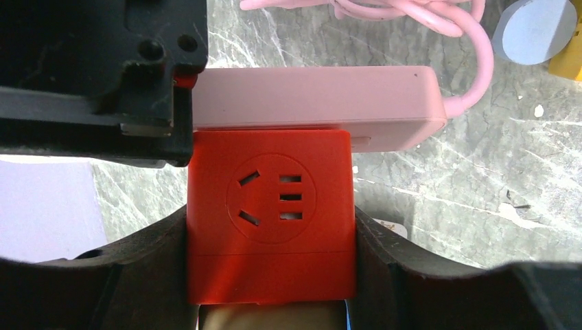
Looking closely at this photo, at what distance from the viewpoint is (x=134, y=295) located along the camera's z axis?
6.8 centimetres

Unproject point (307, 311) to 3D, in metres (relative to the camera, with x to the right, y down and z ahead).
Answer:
(0.006, 0.049, 0.101)

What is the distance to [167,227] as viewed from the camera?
98 mm

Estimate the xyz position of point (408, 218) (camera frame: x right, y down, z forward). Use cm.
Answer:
(11.0, 4.8, 27.5)

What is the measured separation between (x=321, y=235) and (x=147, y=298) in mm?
54

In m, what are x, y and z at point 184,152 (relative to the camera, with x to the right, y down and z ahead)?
(-0.027, -0.004, 0.075)

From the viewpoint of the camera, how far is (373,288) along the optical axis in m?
0.085

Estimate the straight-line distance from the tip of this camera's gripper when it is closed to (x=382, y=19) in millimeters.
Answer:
163

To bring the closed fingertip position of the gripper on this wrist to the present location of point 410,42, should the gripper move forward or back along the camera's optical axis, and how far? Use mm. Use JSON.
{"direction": "forward", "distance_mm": 78}

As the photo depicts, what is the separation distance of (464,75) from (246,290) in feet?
0.712

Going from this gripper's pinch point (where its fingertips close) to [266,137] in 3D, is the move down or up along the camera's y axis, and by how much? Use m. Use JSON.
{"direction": "up", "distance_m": 0.028}

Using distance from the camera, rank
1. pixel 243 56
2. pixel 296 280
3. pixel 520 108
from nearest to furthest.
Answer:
pixel 296 280 < pixel 520 108 < pixel 243 56

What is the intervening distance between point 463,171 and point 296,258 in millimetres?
200

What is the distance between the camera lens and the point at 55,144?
63 millimetres

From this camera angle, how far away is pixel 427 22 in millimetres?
166

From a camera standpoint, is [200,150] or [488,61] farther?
[488,61]

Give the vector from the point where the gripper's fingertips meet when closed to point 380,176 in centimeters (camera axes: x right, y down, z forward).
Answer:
(9.0, -0.9, 12.5)

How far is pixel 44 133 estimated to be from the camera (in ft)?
0.199

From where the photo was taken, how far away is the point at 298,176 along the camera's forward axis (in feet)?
0.342

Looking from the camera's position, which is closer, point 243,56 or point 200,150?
point 200,150

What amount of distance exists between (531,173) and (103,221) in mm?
630

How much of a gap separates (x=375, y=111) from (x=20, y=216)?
1.782ft

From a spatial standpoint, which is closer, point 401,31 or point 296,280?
point 296,280

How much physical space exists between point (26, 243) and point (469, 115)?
0.604 metres

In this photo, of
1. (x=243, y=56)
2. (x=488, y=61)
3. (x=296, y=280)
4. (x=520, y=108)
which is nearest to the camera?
(x=296, y=280)

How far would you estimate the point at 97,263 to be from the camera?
61 millimetres

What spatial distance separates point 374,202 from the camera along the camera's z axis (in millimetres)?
285
